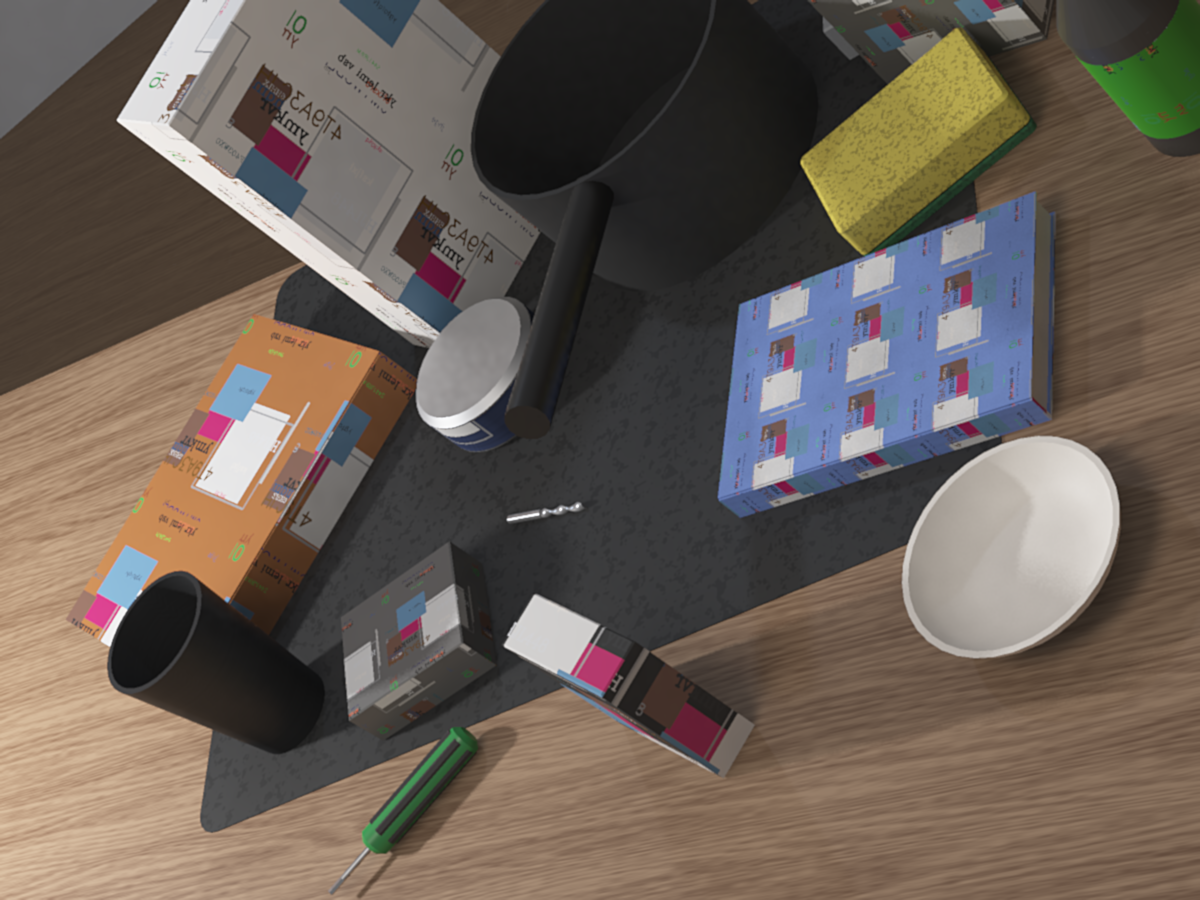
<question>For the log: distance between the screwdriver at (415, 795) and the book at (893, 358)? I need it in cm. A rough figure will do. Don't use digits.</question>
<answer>thirty-two centimetres</answer>
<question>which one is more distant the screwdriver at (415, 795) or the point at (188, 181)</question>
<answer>the point at (188, 181)</answer>
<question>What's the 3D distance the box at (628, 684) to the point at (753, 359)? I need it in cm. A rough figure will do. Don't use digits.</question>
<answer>twenty-two centimetres</answer>
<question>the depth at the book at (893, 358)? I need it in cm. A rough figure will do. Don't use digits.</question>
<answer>one hundred seven centimetres</answer>
